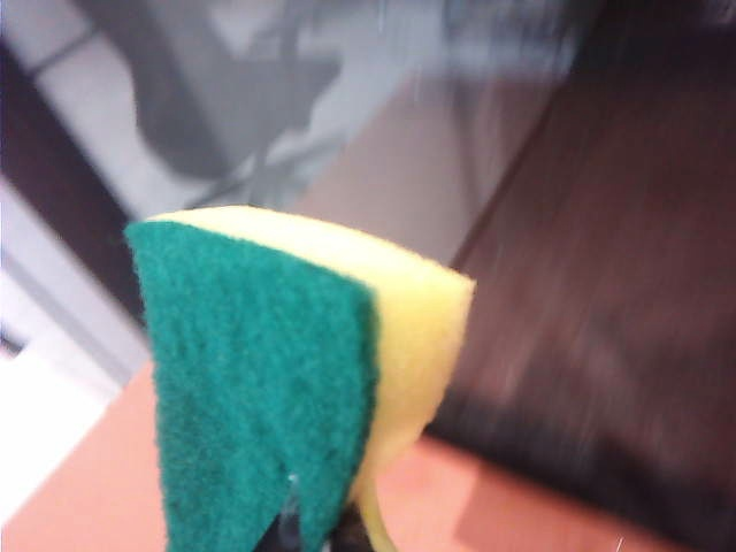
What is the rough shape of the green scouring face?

Roughly rectangular

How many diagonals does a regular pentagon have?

Five diagonals

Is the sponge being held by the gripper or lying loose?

The sponge is being held at its lower end by the gripper.

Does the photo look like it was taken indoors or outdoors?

Indoors

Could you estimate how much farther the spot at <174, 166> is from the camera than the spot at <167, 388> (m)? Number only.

0.439

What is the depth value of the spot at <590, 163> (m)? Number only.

0.573

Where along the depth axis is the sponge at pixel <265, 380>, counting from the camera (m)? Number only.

0.097

